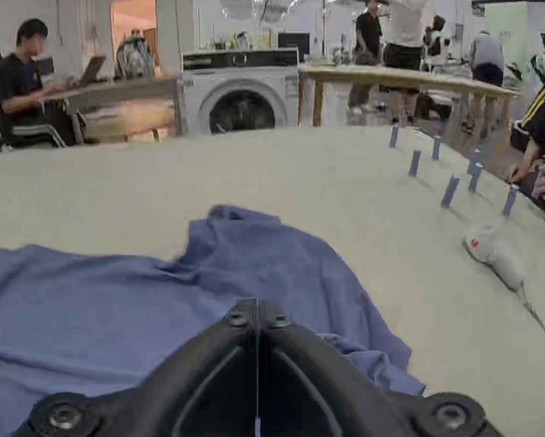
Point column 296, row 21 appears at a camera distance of 238.2 inches.
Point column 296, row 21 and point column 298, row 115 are 257.3 inches apart.
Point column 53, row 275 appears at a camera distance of 12.7 inches.
